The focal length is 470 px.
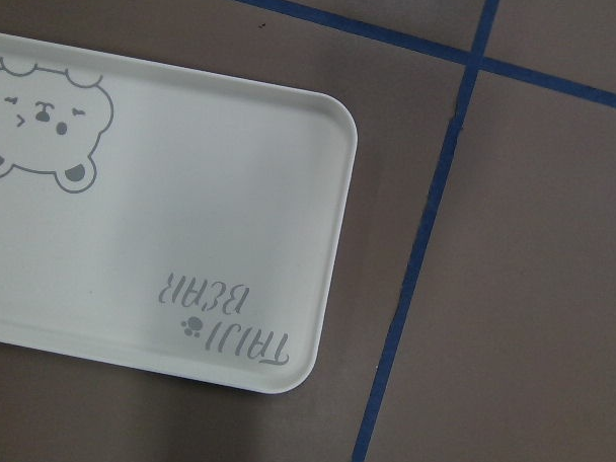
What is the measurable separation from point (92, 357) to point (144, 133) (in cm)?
17.2

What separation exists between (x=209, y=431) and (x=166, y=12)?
318 millimetres

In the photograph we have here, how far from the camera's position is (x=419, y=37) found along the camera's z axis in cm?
35.0

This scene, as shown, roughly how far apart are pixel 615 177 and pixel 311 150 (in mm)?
230

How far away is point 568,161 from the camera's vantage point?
0.35m

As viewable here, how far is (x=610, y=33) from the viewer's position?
1.141ft

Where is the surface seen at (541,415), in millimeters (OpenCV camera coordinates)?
(178, 141, 354)

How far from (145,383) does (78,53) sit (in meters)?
0.25

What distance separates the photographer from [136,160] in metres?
0.35

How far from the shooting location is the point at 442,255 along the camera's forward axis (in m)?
0.35

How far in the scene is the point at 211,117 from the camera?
0.35 meters

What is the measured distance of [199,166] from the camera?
1.162ft

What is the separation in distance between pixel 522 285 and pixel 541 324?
0.03 metres

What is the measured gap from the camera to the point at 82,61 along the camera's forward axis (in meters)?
0.35

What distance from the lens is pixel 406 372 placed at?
1.164ft

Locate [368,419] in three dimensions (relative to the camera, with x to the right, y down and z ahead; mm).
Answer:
(46, 144, 355)

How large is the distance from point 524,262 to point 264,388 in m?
0.22

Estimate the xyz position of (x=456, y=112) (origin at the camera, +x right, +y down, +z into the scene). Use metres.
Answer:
(0.111, -0.089, 0.350)
